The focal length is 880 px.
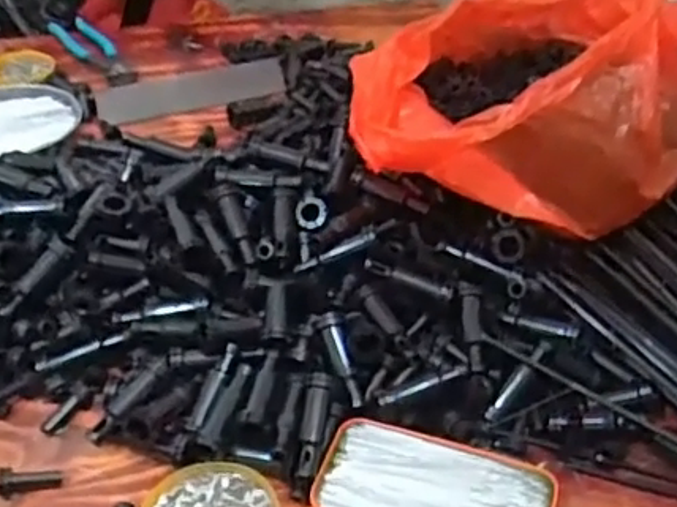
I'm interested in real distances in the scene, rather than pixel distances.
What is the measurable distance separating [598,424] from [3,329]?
0.409 m

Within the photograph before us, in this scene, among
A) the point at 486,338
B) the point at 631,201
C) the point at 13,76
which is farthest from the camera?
the point at 13,76

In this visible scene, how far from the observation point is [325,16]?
1098 mm

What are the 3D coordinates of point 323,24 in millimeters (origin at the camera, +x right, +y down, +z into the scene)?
(-18, -278, 1079)

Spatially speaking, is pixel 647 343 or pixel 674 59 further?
pixel 674 59

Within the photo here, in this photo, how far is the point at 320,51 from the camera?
101.0 cm

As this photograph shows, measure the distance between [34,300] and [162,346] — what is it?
102mm

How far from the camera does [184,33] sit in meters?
1.087

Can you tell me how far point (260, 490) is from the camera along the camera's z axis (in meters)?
0.558

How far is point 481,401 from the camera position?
58.5 centimetres

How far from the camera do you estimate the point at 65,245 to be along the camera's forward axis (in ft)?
2.146

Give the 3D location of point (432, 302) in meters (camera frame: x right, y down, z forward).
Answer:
(0.067, 0.035, 0.623)

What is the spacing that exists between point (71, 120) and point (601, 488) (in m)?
0.635

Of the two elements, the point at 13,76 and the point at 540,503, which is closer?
the point at 540,503

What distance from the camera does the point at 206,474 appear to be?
56.9 cm

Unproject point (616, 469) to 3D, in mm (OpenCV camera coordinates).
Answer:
(187, 146, 580)

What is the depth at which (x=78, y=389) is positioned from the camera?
620 mm

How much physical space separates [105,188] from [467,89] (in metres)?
0.323

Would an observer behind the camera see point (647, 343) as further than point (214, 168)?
No

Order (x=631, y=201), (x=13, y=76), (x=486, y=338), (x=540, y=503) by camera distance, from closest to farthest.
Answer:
(x=540, y=503) < (x=486, y=338) < (x=631, y=201) < (x=13, y=76)

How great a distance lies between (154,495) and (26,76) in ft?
1.914

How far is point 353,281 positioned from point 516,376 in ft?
0.451

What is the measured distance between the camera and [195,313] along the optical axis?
632 millimetres
